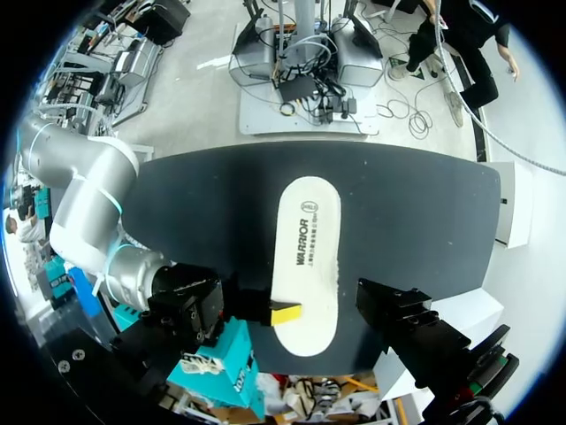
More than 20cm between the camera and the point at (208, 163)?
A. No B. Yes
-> B. Yes
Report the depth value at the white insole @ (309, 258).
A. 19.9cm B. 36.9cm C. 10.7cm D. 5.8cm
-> A. 19.9cm
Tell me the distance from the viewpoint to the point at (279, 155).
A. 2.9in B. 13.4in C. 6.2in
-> B. 13.4in
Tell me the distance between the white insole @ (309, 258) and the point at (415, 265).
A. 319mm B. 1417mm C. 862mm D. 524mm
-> A. 319mm
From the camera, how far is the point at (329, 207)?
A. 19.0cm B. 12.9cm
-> A. 19.0cm
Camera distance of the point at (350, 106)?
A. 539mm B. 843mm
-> B. 843mm
